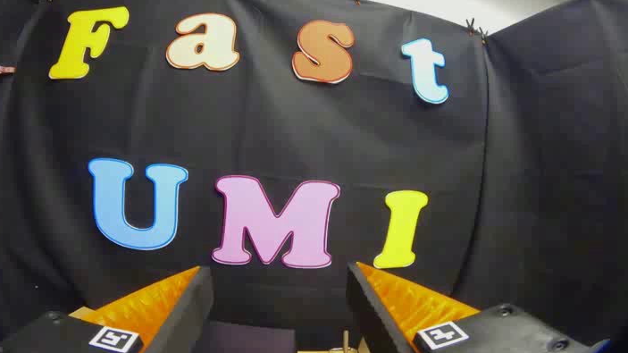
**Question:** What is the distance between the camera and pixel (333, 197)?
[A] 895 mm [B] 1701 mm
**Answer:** A

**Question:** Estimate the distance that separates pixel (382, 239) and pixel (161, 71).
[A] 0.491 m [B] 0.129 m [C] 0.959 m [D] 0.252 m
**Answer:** C

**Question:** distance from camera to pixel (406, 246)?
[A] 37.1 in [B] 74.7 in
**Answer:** A

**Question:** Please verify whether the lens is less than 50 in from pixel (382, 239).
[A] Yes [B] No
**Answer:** A

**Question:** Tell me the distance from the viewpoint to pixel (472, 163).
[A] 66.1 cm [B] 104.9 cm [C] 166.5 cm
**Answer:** B

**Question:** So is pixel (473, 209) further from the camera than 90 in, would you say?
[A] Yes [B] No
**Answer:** B

